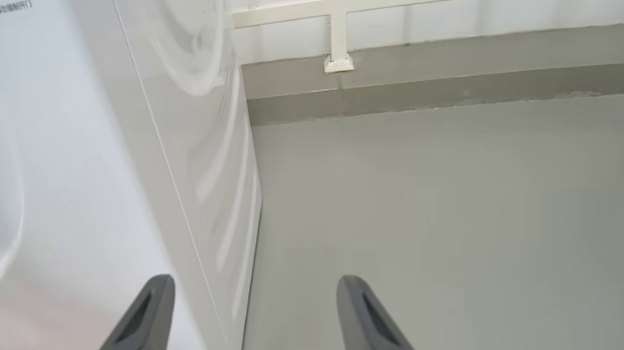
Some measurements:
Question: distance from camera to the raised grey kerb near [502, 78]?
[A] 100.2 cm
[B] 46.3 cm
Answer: A

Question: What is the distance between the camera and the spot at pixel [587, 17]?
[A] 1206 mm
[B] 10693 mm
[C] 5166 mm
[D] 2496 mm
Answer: A

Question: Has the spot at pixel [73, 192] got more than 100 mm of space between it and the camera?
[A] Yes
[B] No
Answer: A

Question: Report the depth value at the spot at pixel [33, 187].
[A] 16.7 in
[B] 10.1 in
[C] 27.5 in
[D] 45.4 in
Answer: B

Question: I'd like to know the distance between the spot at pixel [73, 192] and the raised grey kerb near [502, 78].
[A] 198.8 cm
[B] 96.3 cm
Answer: B

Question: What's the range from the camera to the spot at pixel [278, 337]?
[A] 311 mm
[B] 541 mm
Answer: B

